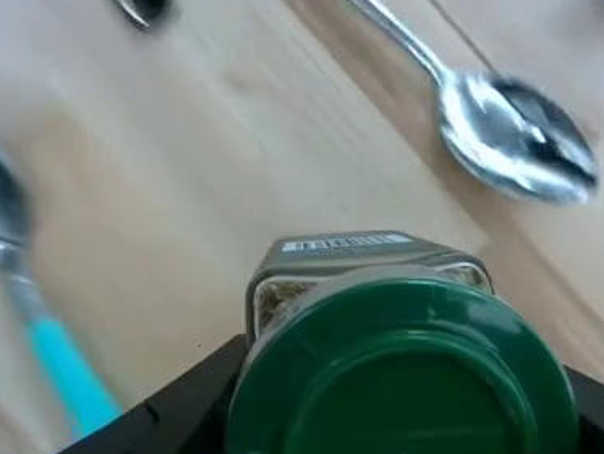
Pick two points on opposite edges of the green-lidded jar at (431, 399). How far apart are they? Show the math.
Real size ≈ 4.6 cm
Edges: (233, 399), (572, 399)
Size in pixels = 572 − 233 = 339 px
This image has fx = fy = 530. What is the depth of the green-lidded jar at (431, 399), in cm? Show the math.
Depth = focal length × real size / size in pixels = 530 × 4.6 / 339 = 7.2 cm
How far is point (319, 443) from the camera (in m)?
0.069
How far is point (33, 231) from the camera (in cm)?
19.4
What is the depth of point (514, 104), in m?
0.187
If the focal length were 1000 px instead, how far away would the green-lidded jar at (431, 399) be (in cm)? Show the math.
Depth = focal length × real size / size in pixels = 1000 × 4.6 / 339 = 13.6 cm
